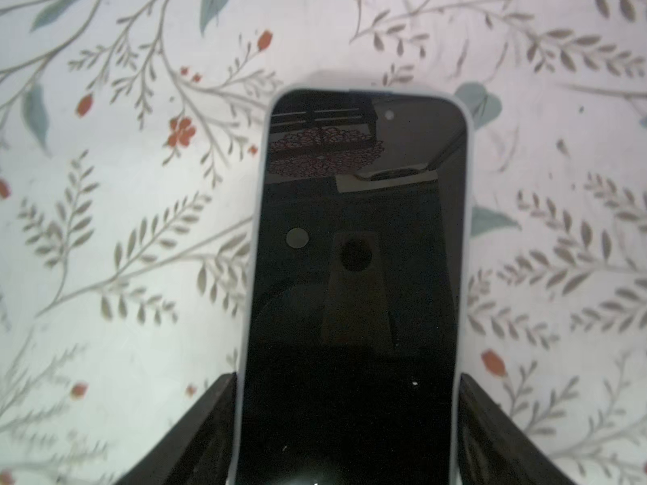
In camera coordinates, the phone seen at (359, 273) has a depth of 0.10 metres.
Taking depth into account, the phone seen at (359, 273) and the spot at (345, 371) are 0.03 metres apart.
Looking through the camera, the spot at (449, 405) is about 0.09 metres away.
